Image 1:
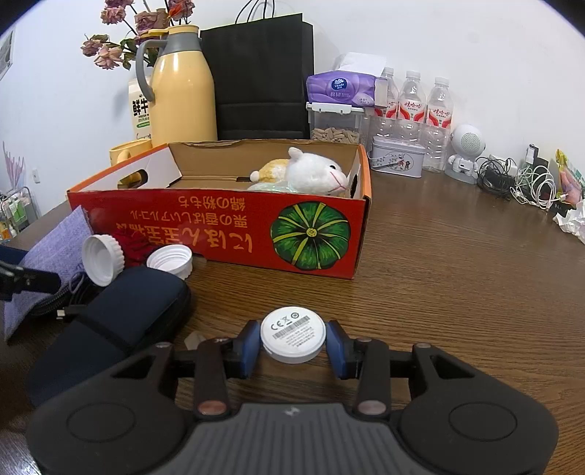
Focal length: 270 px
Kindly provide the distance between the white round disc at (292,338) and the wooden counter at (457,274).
6.9 in
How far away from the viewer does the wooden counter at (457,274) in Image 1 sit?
8.9 in
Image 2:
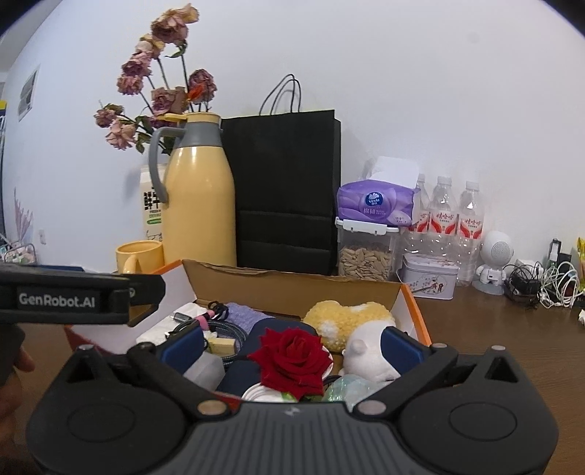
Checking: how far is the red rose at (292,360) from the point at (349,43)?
25.8 in
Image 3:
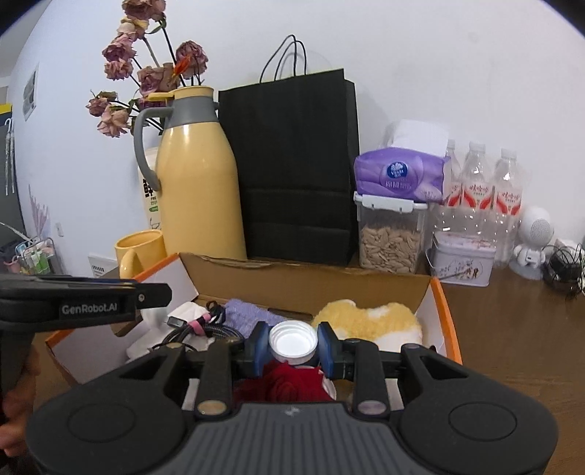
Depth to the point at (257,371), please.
3.6 in
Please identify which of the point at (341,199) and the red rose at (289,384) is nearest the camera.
the red rose at (289,384)
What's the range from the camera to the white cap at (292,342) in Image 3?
4.8 in
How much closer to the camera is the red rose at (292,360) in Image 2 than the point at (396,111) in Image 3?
9.6 in
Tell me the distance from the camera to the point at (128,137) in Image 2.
18.2 in
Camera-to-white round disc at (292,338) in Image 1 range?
6.2 in
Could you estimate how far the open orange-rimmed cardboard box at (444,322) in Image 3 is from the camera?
7.5 in
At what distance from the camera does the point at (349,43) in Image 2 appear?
18.2 in
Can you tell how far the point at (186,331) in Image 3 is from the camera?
10.3 in
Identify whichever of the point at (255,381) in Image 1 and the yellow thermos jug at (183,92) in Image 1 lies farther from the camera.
the yellow thermos jug at (183,92) in Image 1
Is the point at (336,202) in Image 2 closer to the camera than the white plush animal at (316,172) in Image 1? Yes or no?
no
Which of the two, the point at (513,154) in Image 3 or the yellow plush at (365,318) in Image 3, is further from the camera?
the point at (513,154) in Image 3
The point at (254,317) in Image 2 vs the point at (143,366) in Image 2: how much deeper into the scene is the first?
11.0 in
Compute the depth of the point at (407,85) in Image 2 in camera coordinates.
18.2 in
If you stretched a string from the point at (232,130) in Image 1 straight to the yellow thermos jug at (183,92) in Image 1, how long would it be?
6.5 in
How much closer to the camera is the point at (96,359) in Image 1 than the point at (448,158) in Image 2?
14.5 in
